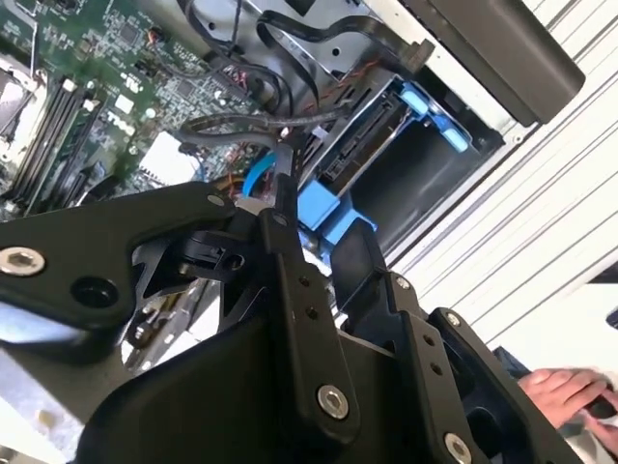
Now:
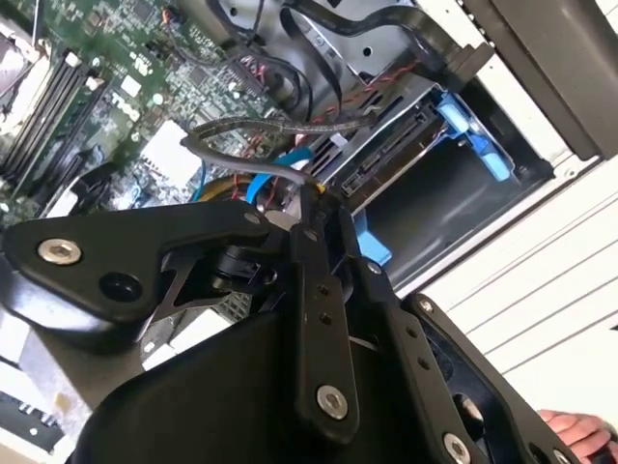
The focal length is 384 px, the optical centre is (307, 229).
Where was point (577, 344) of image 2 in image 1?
[561, 299]
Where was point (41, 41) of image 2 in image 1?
[37, 71]
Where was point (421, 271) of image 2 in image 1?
[403, 238]
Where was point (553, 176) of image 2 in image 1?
[503, 143]
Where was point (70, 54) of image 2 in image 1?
[67, 81]
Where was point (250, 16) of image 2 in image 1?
[227, 29]
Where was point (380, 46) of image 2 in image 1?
[347, 46]
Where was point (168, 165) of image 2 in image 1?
[165, 173]
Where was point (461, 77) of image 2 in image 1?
[409, 69]
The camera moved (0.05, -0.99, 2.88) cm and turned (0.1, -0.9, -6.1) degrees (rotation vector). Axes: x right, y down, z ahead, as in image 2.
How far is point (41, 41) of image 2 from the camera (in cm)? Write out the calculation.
In image 1: (37, 71)
Lens distortion: small
With the camera's turn undone = (37, 71) rotated by (-0.1, 0.9, 6.1) degrees = (64, 46)
Shift in x = 64 − 41 = 23 px
Pixels from centre = 64 − 307 = -243 px
Depth = (focal length × move right − pixels from centre × move ahead) ÷ shift = (384 × 0.05 − (-243) × 2.88) ÷ 23 = (19.2 − (-699.84)) ÷ 23 = 719.04 ÷ 23 = 31.3 cm
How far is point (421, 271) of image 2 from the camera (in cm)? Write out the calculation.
In image 1: (403, 238)
Lens distortion: small
With the camera's turn undone = (403, 238) rotated by (-0.1, 0.9, 6.1) degrees = (408, 249)
Shift in y = 249 − 271 = -22 px
Pixels from centre = 249 − 229 = 20 px
Depth = (focal length × move down − pixels from centre × move ahead) ÷ shift = (384 × (-0.99) − 20 × 2.88) ÷ (-22) = (-380.16 − 57.6) ÷ (-22) = -437.76 ÷ (-22) = 19.9 cm
